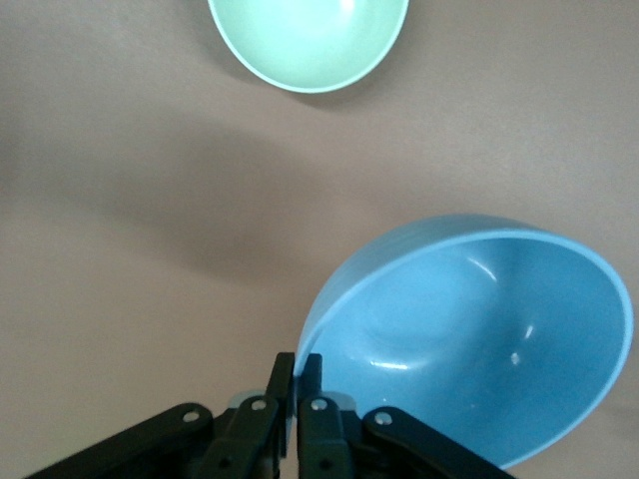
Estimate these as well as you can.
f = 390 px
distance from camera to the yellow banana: No yellow banana in view.
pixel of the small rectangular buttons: Small rectangular buttons not visible.
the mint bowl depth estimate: 31 centimetres.
